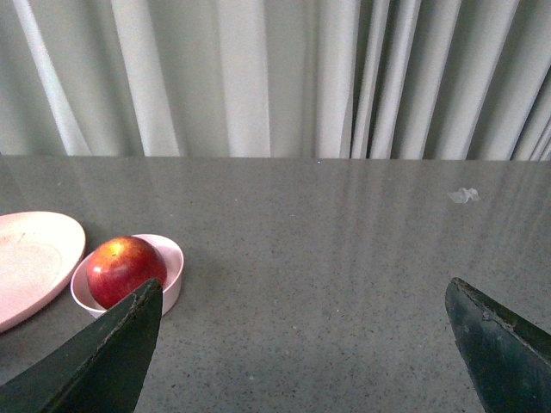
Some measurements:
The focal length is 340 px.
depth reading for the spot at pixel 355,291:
406 mm
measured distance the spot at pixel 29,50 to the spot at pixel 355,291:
699 mm
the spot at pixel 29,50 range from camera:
617 mm
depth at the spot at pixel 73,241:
465 mm
